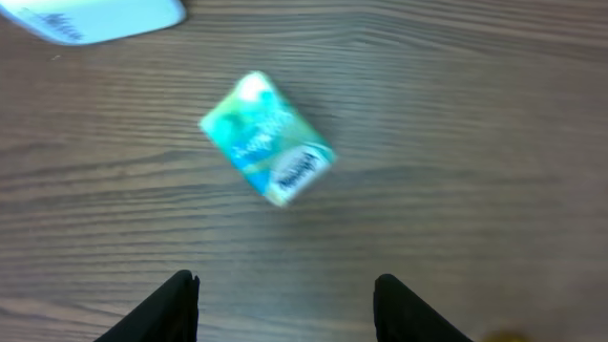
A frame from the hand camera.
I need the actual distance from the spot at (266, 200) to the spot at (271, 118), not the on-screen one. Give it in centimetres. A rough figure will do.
Estimated: 7 centimetres.
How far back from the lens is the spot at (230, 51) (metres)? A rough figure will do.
The spot at (230, 51) sits about 0.23 metres away.
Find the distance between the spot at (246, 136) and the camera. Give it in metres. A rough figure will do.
The camera is 0.20 metres from the spot at (246, 136).
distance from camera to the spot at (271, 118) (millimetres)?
Looks like 200 millimetres.
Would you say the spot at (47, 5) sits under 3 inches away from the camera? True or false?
False
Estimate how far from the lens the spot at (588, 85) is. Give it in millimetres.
Depth: 230 millimetres.
